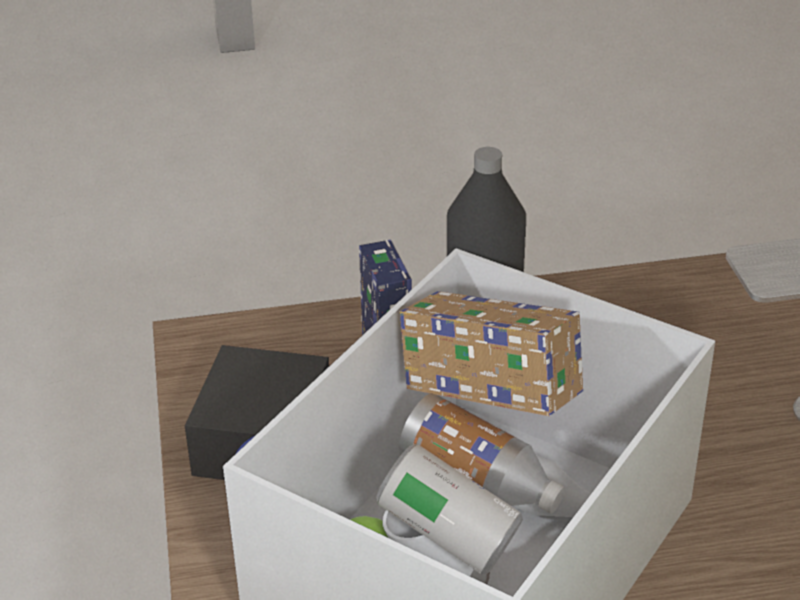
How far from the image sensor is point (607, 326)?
1.474 meters

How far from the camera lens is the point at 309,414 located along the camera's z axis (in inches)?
54.09

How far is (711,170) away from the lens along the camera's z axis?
3.235 m

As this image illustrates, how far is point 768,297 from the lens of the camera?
1.467 metres

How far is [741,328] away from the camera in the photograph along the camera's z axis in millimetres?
1781

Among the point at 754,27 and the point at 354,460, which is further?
the point at 754,27

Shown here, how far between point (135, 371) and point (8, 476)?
1.090ft

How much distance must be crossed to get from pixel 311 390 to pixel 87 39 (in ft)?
8.748

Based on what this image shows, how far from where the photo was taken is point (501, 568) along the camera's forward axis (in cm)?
146.7

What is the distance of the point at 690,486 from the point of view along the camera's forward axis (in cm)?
152.3

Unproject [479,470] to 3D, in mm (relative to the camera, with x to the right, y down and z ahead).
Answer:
(77, 165, 1385)

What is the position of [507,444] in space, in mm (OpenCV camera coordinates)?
(105, 141, 1391)

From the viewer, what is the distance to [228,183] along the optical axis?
322.2 centimetres

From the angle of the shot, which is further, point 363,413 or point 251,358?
point 251,358

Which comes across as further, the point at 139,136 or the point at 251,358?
the point at 139,136

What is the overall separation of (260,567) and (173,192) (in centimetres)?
195.9

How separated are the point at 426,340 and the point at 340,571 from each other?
26.9cm
